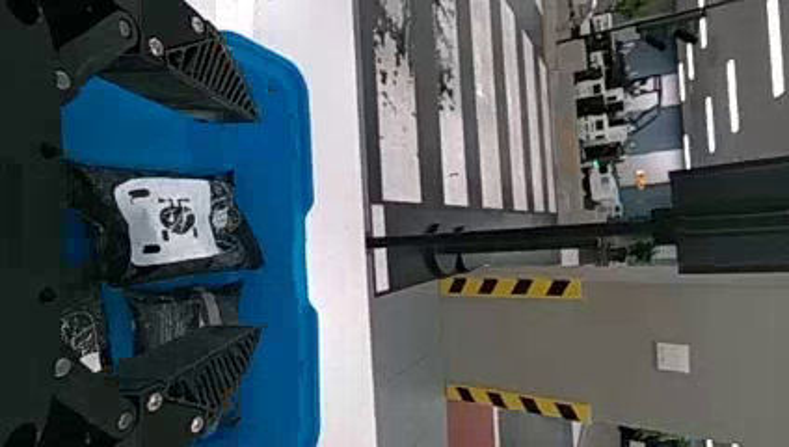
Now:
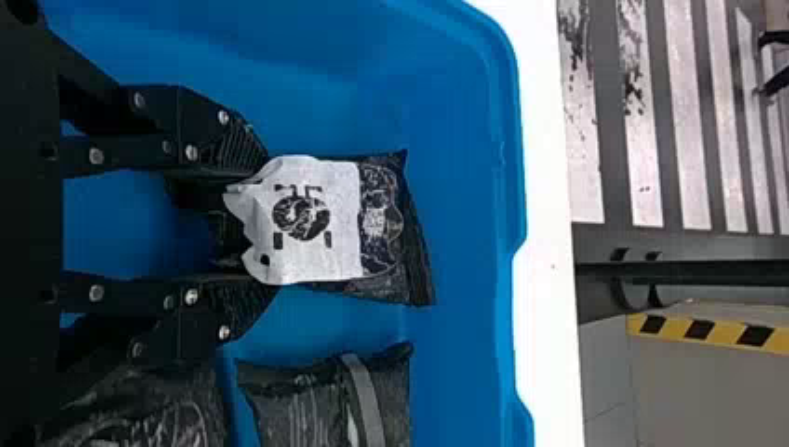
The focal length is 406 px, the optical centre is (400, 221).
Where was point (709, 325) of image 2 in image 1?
[495, 281]
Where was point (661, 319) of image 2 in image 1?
[463, 280]
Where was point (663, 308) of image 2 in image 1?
[466, 272]
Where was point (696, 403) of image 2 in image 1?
[486, 342]
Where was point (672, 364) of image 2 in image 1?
[471, 315]
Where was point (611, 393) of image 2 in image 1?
[426, 344]
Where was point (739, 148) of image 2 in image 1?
[523, 143]
